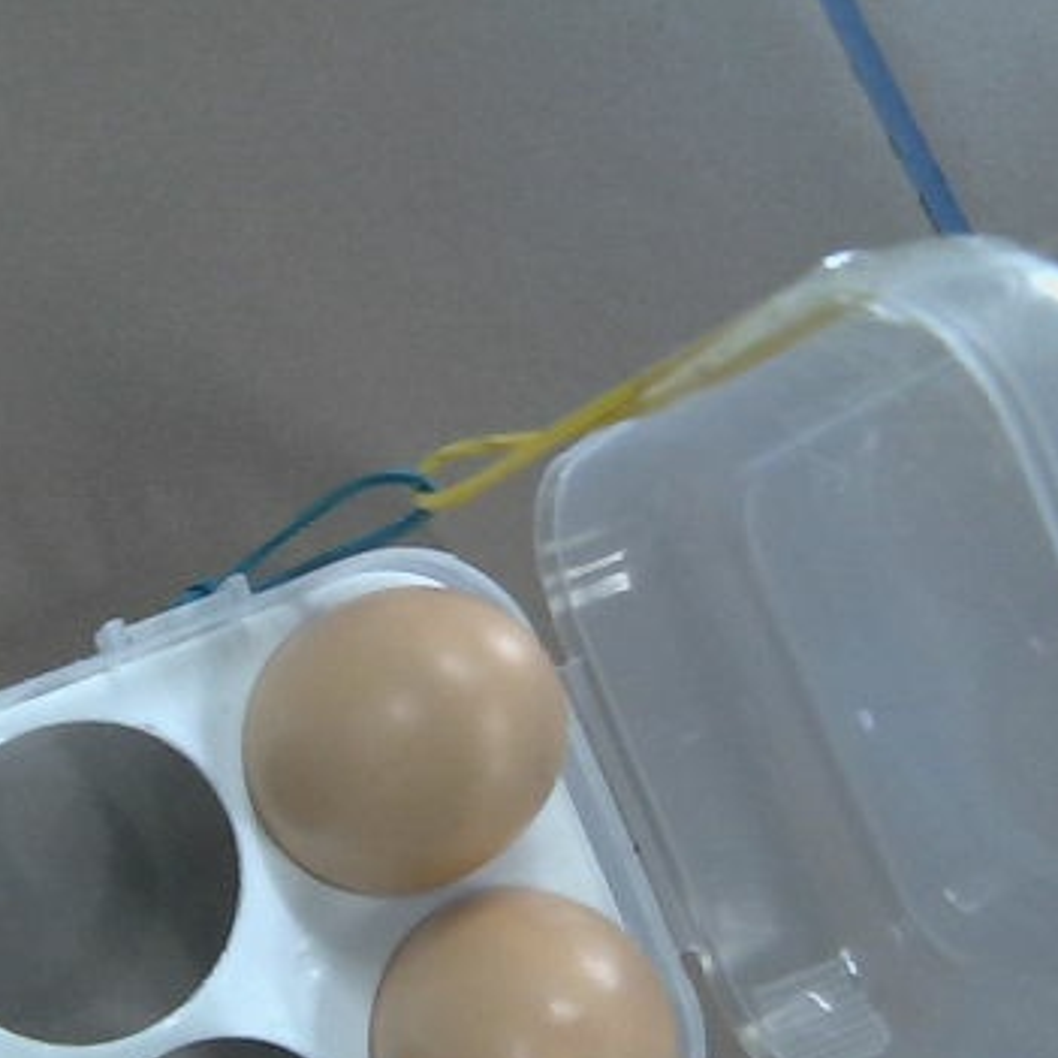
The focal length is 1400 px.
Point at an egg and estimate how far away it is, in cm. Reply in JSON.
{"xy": [405, 724], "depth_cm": 19.4}
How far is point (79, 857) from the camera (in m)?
0.216
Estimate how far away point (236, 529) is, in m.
0.241
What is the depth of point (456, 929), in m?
0.204
